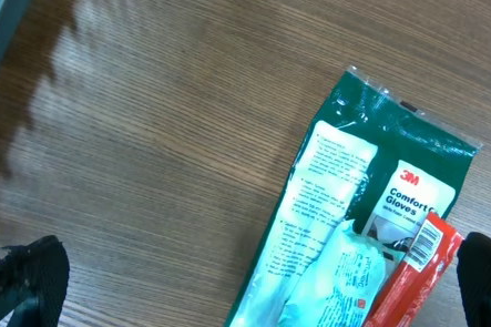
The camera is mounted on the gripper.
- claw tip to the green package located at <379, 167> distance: 7.7 inches.
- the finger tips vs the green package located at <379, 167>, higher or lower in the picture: Lower.
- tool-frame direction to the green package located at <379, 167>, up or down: Down.
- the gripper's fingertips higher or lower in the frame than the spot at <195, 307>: Higher.
